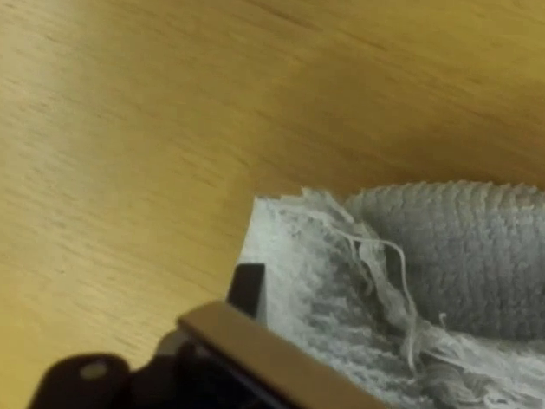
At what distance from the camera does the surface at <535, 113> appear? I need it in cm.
21.6 cm
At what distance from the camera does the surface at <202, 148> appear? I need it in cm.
26.6 cm
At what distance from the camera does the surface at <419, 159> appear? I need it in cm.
23.5 cm
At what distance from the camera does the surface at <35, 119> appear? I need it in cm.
29.1 cm
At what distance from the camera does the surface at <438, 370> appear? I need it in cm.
18.6 cm
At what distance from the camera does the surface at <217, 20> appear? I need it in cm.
24.9 cm
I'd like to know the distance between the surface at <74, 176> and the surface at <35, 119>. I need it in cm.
3.0 cm
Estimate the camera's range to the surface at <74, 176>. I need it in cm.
29.1 cm
